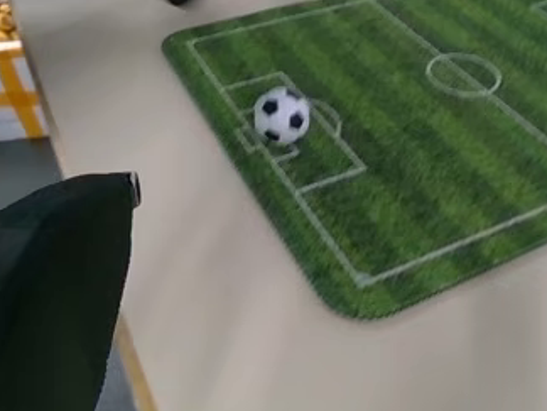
Q: is the spot at (453, 80) further away than 0.2 metres from cam
a. Yes
b. No
A: a
Q: Which one is more distant from the lens: the spot at (532, 95) or the spot at (373, 386)?
a. the spot at (532, 95)
b. the spot at (373, 386)
A: a
Q: Tell which is farther away: the spot at (24, 261) or the spot at (345, 22).
a. the spot at (345, 22)
b. the spot at (24, 261)
A: a
Q: how about the spot at (422, 98), is it farther than 0.2 metres from the camera
a. Yes
b. No
A: a
Q: What distance separates the spot at (200, 322) from the camera?
a. 0.215 metres
b. 0.142 metres
A: a
Q: Not the pixel distance, the real one: how far is the spot at (373, 386) from the spot at (453, 80)?
a. 0.098 metres
b. 0.166 metres
A: b
